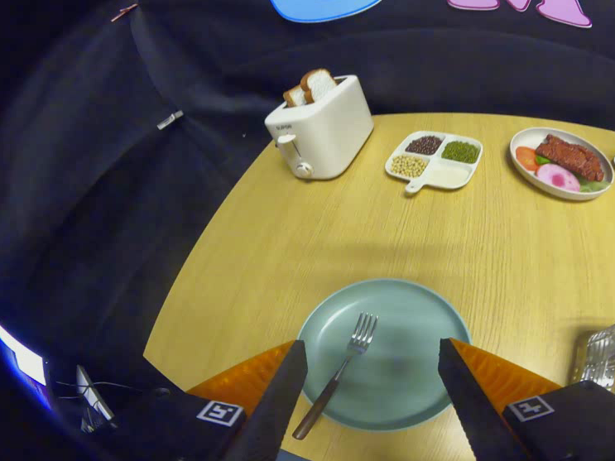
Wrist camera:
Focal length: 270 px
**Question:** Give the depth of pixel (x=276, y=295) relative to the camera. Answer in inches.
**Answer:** 15.2 inches

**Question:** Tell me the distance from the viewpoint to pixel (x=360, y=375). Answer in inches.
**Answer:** 10.0 inches

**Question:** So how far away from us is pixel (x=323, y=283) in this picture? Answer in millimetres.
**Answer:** 366 millimetres

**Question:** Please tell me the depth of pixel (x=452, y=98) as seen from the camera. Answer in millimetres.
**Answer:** 545 millimetres

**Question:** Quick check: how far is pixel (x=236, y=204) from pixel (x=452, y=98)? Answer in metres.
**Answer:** 0.614 metres

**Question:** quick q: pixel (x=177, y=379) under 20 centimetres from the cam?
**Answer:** nope

